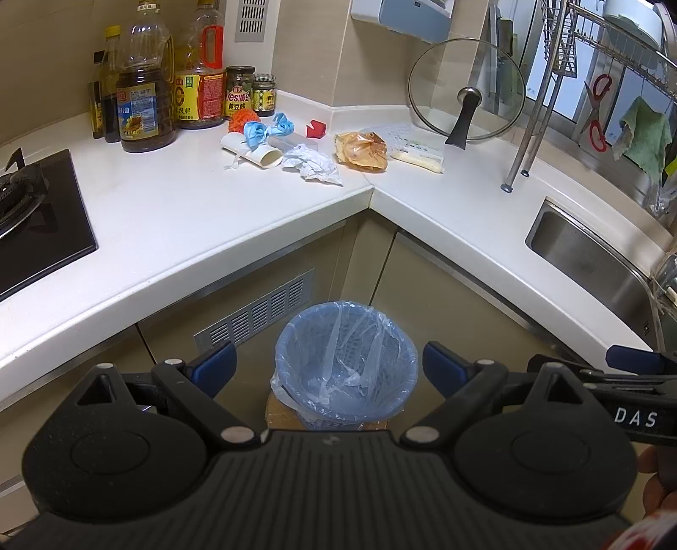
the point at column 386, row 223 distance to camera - 50.9cm.
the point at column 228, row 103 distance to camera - 59.9cm.
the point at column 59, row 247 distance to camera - 26.4cm.
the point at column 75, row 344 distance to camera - 21.6cm.
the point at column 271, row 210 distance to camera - 37.7cm.
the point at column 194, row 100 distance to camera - 52.5cm.
